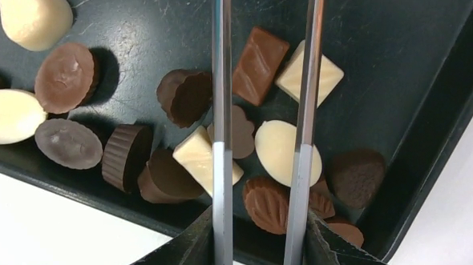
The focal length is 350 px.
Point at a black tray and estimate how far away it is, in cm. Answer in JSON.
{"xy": [421, 33], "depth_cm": 17.3}
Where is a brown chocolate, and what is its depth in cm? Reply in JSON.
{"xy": [185, 87], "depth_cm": 16.1}
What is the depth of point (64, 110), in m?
0.171
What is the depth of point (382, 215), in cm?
18.6
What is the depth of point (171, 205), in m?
0.190
